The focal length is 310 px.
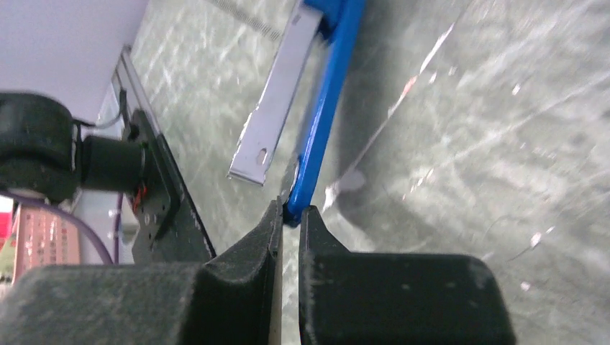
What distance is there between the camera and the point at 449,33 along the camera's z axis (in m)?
0.147

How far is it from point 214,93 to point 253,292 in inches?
10.47

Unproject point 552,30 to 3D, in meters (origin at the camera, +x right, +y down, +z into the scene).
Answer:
(0.093, -0.054, 0.119)

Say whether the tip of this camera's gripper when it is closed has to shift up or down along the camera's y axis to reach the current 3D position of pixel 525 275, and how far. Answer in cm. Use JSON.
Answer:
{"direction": "down", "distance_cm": 2.0}

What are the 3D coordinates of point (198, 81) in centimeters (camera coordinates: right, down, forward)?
(-11.7, -9.4, 32.5)

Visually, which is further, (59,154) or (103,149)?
(103,149)

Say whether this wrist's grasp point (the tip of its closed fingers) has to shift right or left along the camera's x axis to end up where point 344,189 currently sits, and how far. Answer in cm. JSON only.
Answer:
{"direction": "right", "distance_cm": 2.5}

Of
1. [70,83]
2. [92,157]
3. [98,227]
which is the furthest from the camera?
[70,83]

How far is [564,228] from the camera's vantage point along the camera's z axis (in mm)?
108

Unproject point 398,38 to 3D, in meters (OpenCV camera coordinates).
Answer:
(0.047, -0.071, 0.166)

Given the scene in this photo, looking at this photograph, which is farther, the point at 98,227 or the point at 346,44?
the point at 98,227

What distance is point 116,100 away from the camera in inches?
20.74

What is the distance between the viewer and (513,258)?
117 millimetres

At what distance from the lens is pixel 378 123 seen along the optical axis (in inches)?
6.56

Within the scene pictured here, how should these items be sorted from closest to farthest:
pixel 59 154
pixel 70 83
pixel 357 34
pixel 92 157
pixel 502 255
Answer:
1. pixel 502 255
2. pixel 357 34
3. pixel 59 154
4. pixel 92 157
5. pixel 70 83

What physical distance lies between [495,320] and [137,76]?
552 mm

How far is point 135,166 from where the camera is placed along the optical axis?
1.121 ft

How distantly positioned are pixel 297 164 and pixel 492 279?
0.122m

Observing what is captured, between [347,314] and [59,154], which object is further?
[59,154]

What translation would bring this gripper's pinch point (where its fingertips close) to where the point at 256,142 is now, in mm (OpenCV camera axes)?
(-20, -32, 1)

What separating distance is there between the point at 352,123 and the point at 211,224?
0.157 metres

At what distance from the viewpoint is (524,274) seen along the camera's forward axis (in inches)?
4.48

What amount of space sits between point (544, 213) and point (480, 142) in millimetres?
36

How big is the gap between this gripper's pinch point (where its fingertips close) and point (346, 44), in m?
0.084

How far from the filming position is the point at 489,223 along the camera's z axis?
0.124 metres

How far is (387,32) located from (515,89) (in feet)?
0.248

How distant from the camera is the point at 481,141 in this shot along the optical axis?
130 millimetres
